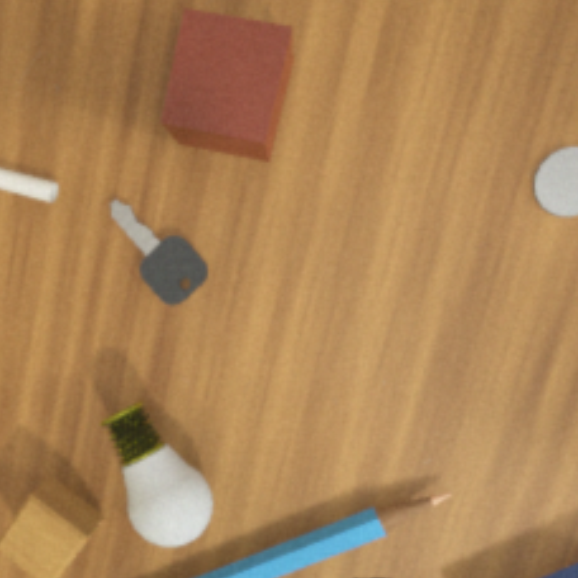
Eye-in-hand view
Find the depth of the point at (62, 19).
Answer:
About 236 mm.
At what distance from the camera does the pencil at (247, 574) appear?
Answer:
About 225 mm.
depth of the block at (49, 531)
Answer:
About 211 mm.
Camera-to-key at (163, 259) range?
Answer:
About 232 mm.
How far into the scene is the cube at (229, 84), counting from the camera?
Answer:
About 205 mm.
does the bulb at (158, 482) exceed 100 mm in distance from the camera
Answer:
Yes.
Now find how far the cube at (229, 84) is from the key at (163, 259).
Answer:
About 58 mm.
